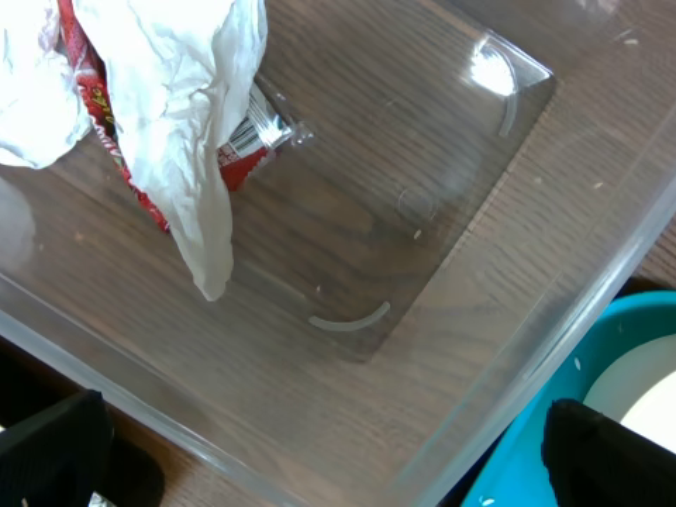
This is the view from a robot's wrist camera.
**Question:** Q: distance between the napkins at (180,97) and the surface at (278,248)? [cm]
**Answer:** 7.9 centimeters

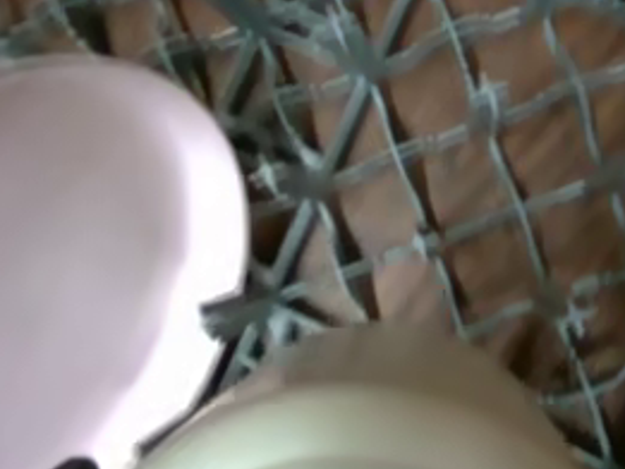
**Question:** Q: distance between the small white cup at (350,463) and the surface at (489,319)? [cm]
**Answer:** 24.9 centimeters

